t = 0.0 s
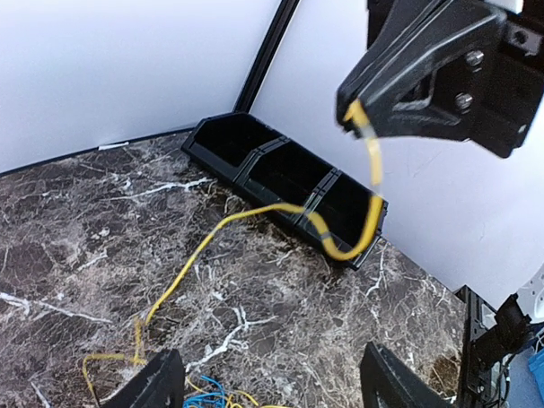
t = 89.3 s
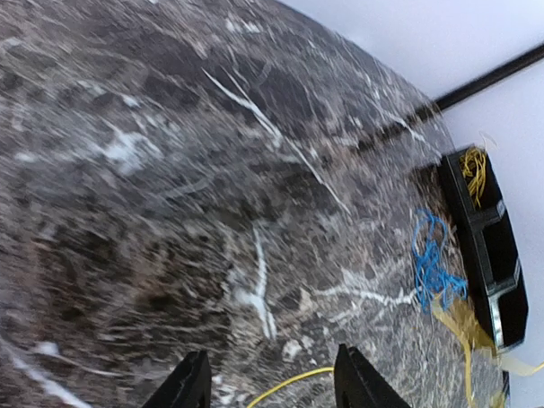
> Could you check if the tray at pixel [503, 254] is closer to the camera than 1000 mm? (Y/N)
Y
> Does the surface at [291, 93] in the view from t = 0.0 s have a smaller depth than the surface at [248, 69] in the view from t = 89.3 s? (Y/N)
N
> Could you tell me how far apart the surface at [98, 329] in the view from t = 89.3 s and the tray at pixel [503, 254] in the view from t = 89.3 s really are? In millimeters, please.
669 mm
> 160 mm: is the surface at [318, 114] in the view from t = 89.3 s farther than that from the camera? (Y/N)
Y
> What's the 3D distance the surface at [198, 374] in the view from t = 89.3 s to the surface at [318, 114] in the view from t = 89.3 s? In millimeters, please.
259 mm
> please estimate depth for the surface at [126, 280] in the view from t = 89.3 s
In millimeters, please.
138 mm
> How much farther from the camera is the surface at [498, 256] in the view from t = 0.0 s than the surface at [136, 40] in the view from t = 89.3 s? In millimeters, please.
383 mm
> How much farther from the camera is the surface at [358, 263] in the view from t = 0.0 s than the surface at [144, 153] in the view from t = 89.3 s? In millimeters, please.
293 mm
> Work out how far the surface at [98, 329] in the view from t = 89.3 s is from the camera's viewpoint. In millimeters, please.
121 mm
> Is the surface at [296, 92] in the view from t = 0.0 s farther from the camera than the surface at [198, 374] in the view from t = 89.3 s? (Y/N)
Y
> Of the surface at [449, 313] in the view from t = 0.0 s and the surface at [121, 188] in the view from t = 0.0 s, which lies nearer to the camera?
The surface at [121, 188] in the view from t = 0.0 s
